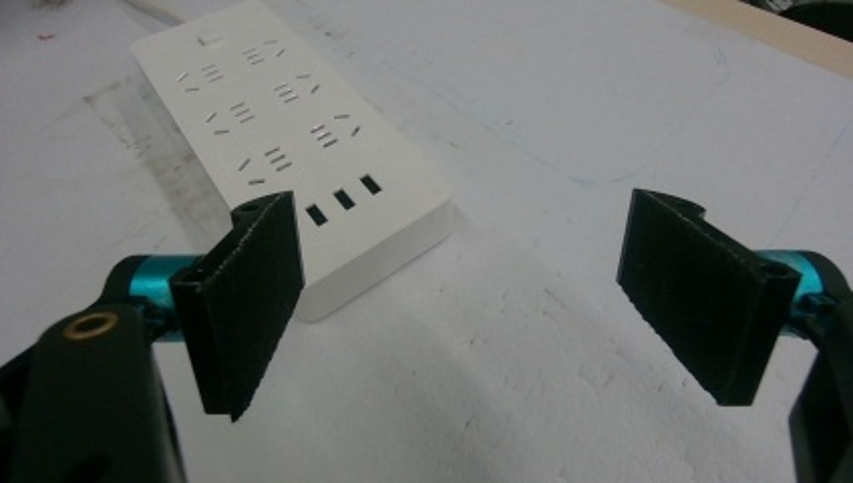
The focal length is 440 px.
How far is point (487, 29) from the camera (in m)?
0.317
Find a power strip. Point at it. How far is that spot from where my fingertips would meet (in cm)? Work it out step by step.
Where the fingertips would meet: at (460, 266), depth ≈ 11.2 cm
Power strip: at (282, 129), depth ≈ 21.8 cm
Forward = object depth - fingertip depth = 21.8 - 11.2 = 10.6 cm
Right of the fingertips ≈ -8.0 cm
Down from the fingertips ≈ -6.2 cm
Total distance = √(forward² + right² + down²) = √(10.6² + (-8.0)² + (-6.2)²) = 14.7 cm
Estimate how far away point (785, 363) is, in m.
0.178
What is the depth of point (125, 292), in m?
0.079
